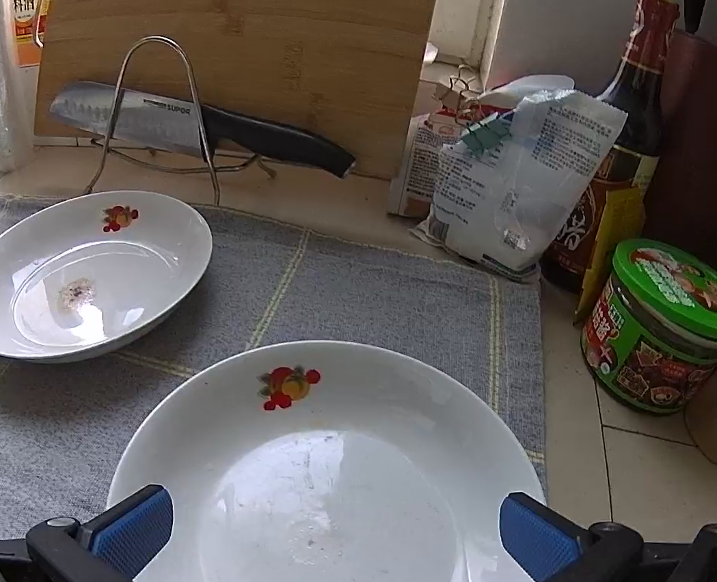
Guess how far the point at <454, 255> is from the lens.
In camera coordinates, the point at <454, 255> has a depth of 40.0 centimeters.
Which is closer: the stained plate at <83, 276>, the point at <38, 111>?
Of the stained plate at <83, 276> and the point at <38, 111>, the camera is closer to the stained plate at <83, 276>.
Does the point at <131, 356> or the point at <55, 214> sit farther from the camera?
Of the point at <131, 356> and the point at <55, 214>, the more distant from the viewpoint is the point at <55, 214>.
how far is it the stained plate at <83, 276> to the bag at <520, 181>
As the crow flies, the stained plate at <83, 276> to the bag at <520, 181> is 31.4 centimeters.
